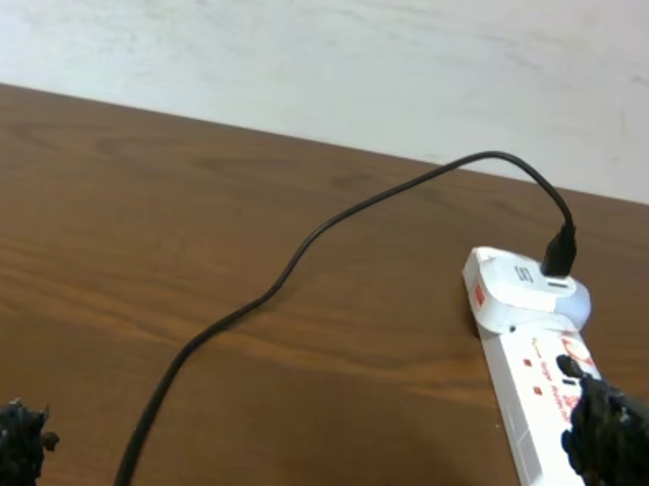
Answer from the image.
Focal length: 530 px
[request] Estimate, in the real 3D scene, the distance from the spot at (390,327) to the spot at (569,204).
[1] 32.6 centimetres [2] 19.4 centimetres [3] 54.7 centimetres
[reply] [1] 32.6 centimetres
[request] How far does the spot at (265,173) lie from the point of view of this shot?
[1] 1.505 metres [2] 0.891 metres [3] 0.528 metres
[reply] [3] 0.528 metres
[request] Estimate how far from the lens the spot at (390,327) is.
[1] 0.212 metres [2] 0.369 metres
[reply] [2] 0.369 metres
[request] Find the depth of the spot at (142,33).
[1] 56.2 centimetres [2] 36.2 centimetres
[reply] [1] 56.2 centimetres
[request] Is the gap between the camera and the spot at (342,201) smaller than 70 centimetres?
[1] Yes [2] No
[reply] [1] Yes
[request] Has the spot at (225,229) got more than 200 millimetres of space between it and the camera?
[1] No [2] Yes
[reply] [2] Yes
